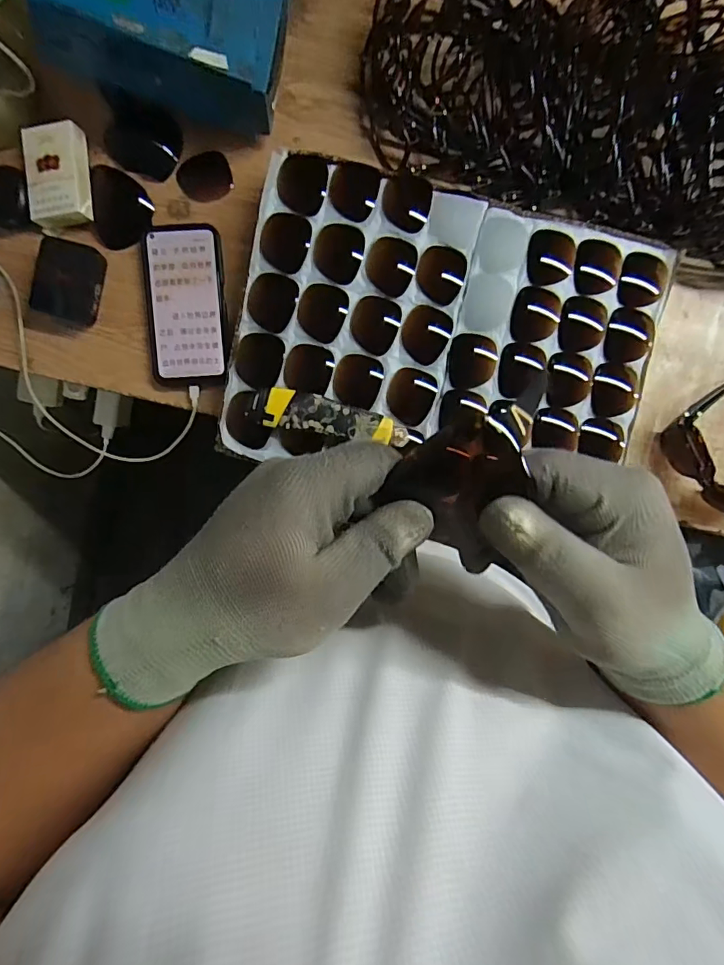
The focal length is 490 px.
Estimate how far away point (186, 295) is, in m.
0.52
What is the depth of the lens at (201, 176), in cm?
51.9
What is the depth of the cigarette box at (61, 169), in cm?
49.3
